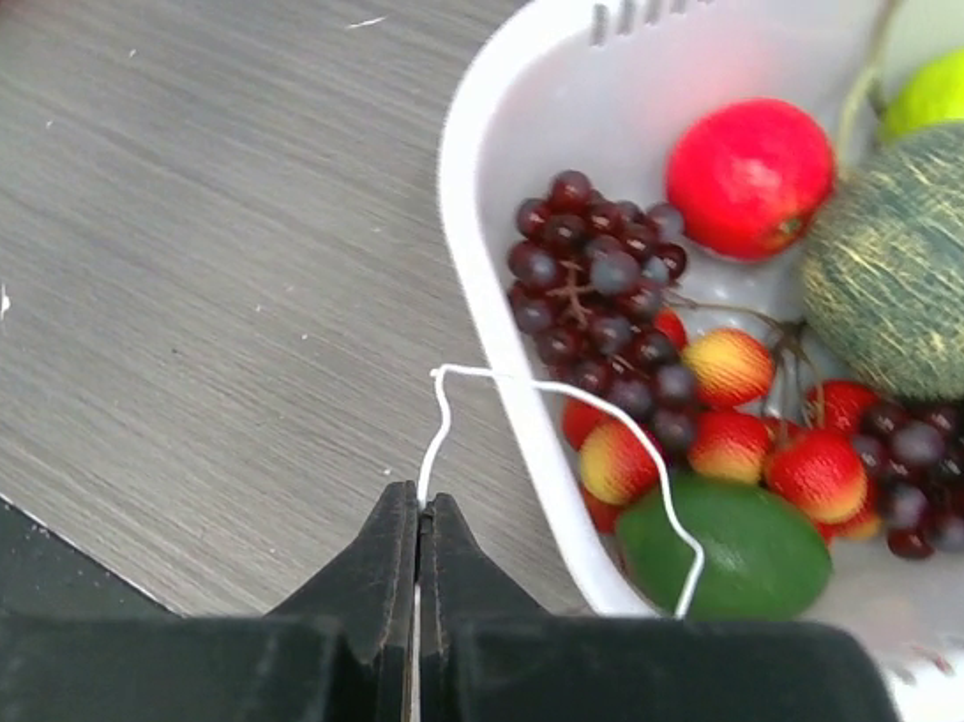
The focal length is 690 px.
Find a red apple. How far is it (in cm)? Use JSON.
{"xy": [753, 168], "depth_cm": 32.2}
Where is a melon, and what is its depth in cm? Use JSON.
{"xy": [897, 256], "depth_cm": 27.4}
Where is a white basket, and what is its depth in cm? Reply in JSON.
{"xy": [588, 87], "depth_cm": 29.8}
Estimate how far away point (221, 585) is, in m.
0.385
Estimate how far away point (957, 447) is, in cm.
29.7
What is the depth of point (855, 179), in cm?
29.9
